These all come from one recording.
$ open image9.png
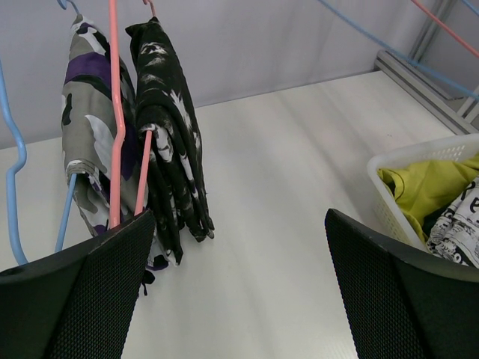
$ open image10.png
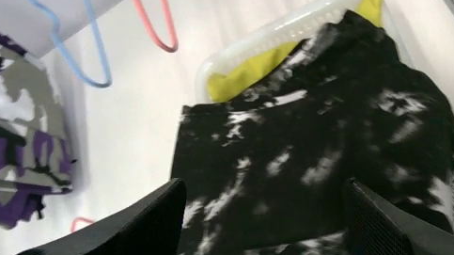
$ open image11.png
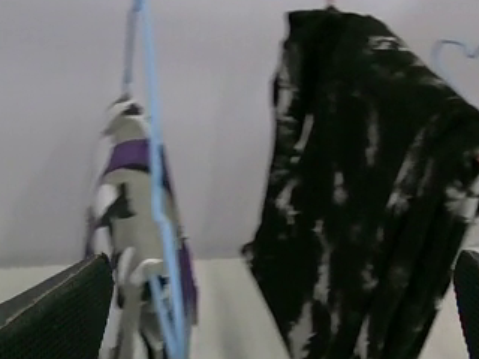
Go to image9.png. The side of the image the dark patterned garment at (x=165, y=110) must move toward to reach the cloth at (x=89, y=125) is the left.
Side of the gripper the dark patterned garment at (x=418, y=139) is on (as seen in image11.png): right
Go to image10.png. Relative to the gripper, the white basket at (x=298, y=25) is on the right.
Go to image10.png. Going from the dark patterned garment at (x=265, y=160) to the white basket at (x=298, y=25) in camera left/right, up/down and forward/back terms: 4 cm to the right, 16 cm up and 14 cm forward.
